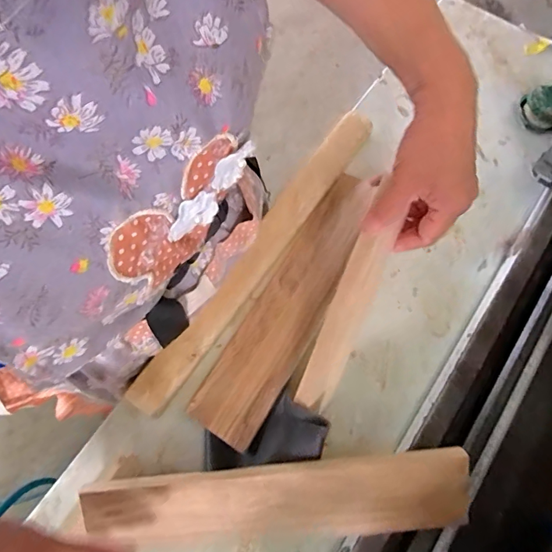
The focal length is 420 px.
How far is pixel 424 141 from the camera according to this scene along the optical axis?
0.327 metres

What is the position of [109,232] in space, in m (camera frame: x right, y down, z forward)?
(-0.077, -0.020, 0.185)

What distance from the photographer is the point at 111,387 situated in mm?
395

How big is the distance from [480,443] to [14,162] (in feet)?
1.414

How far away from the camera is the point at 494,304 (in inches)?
17.80

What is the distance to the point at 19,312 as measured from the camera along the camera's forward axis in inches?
6.67

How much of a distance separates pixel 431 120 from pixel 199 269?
0.214 meters

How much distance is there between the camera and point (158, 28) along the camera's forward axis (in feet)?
0.518

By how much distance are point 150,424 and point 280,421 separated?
134 millimetres

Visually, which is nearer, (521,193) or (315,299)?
(315,299)

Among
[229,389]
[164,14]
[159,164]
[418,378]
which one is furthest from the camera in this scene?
[418,378]

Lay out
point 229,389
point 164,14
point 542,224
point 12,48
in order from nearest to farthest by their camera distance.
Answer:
point 12,48 < point 164,14 < point 229,389 < point 542,224

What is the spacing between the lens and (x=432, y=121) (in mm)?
319

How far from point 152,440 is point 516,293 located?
1.314 feet

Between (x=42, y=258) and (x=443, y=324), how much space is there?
1.323ft

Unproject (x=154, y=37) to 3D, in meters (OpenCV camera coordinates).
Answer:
(-0.048, -0.093, 0.157)

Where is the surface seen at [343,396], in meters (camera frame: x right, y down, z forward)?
(0.067, 0.122, 0.434)

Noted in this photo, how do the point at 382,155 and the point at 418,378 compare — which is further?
the point at 382,155

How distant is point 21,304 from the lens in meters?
0.168

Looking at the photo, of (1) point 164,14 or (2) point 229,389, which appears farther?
(2) point 229,389

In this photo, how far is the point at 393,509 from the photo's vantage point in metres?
0.366

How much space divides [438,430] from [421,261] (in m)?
0.183

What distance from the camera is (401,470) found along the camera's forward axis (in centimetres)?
36.1
